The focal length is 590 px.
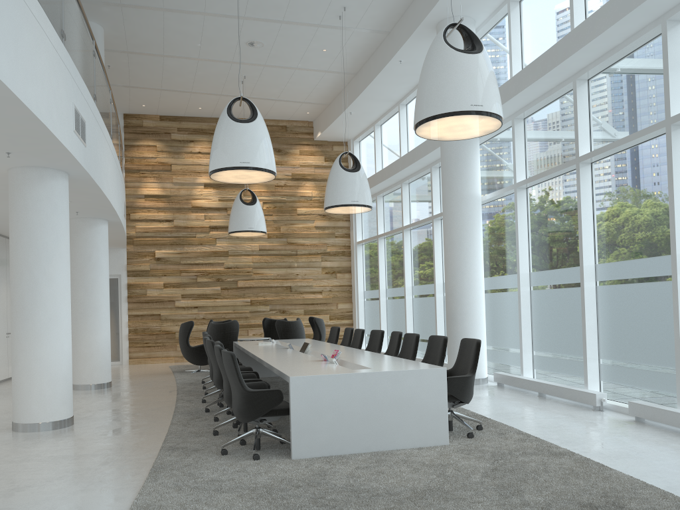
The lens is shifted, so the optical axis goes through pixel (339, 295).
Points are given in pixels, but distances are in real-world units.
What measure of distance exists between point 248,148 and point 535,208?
175 inches

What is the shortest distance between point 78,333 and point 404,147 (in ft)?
26.7

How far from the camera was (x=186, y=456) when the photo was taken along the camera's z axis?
17.7ft

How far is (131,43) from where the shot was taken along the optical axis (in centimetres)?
1167

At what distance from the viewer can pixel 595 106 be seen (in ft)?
24.7

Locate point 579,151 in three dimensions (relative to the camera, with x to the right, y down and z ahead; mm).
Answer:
(3101, -1875, 7628)

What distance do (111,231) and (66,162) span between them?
5.94 m

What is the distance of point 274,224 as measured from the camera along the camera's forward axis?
16.5m

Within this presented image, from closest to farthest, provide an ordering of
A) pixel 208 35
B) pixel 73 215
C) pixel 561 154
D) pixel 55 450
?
pixel 55 450 < pixel 561 154 < pixel 73 215 < pixel 208 35

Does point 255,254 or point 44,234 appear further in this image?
point 255,254

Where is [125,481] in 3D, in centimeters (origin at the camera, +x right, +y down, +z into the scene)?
(-171, 148, 469)

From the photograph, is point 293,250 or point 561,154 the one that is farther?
point 293,250

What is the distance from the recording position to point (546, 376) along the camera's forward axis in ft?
28.8

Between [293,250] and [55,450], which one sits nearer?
[55,450]

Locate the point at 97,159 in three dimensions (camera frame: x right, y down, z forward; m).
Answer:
(-3.31, -1.86, 8.04)

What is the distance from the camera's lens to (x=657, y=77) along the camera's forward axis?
21.2 feet

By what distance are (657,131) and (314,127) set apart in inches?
459

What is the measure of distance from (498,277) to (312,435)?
592 centimetres

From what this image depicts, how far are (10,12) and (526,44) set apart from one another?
727 centimetres

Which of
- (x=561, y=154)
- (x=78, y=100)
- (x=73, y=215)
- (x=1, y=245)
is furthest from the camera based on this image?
(x=1, y=245)

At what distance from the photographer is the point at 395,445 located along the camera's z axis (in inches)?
213

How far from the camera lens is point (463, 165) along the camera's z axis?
32.1 ft

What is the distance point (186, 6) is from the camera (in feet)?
33.9
